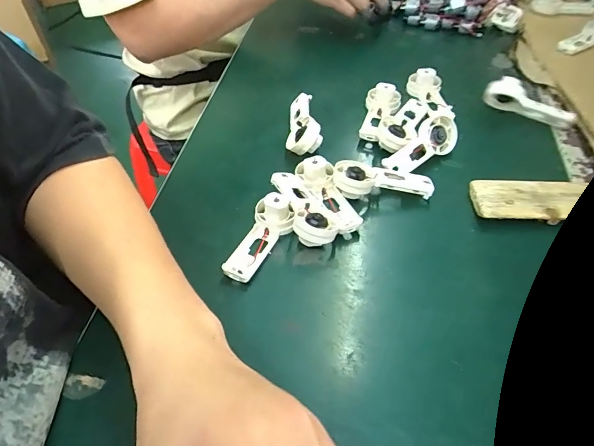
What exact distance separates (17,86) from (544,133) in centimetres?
50.7

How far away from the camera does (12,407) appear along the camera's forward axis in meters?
0.246

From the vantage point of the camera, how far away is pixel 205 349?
208mm

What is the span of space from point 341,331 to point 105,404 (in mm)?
169

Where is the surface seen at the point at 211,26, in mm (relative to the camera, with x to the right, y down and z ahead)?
(-115, -264, 550)

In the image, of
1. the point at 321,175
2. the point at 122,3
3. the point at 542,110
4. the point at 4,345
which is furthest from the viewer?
the point at 122,3

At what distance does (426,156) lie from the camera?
408 mm

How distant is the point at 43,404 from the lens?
0.845ft

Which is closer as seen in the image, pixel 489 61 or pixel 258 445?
pixel 258 445

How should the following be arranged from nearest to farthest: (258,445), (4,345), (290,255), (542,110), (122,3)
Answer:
(258,445)
(4,345)
(290,255)
(542,110)
(122,3)

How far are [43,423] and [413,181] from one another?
1.102 ft

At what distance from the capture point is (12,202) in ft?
0.926

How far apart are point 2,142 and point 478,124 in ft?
1.616

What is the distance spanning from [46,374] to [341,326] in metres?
0.204

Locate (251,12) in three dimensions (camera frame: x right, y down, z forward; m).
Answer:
(-0.060, -0.275, 0.536)

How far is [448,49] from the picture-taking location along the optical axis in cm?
59.3

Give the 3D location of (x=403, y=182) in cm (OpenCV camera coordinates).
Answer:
(9.8, -3.7, 37.7)

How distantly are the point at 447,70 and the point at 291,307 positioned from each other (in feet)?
1.476

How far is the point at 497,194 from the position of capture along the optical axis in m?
0.372

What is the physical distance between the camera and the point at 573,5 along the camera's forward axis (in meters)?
0.578

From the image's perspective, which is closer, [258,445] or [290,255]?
[258,445]

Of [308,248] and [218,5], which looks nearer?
[308,248]

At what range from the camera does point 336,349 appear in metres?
0.296
